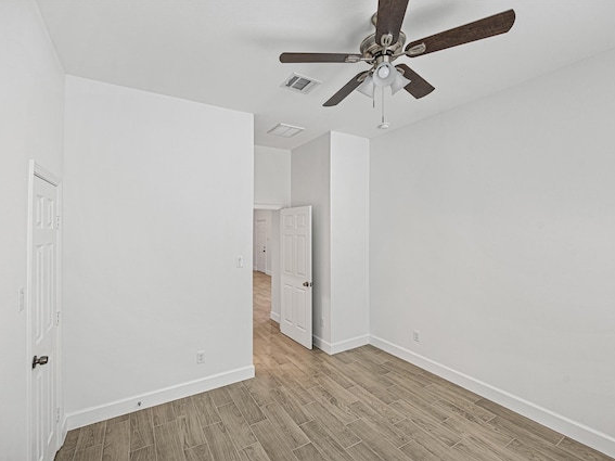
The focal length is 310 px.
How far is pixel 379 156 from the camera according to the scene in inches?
169

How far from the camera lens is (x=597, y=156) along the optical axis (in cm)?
231

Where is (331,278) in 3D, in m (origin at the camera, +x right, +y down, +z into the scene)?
(0.32, 0.63, 4.13)

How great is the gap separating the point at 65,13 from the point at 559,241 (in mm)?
3799

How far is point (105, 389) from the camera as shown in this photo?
2.71 metres

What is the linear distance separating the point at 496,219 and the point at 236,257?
103 inches

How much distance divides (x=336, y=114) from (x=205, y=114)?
55.7 inches

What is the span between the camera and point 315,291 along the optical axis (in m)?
4.43

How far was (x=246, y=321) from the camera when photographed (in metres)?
3.40

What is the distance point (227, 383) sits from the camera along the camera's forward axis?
329cm

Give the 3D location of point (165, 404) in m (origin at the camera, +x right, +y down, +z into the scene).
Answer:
(-1.34, 1.64, 2.94)

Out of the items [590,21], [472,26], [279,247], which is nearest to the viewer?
[472,26]

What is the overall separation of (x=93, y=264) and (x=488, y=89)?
151 inches

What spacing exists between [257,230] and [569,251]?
10.2 metres

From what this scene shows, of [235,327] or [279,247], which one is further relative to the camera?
[279,247]

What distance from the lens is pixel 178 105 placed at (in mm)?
3044

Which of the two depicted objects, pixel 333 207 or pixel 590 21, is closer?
pixel 590 21

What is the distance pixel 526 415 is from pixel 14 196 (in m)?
3.93

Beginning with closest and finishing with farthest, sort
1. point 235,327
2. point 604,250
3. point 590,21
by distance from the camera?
1. point 590,21
2. point 604,250
3. point 235,327

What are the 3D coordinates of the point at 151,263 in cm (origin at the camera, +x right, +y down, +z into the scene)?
(-146, 30, 292)

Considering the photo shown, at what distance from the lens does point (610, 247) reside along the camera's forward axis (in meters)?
2.25

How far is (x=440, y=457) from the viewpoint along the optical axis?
226 cm

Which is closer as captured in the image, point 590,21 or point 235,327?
point 590,21
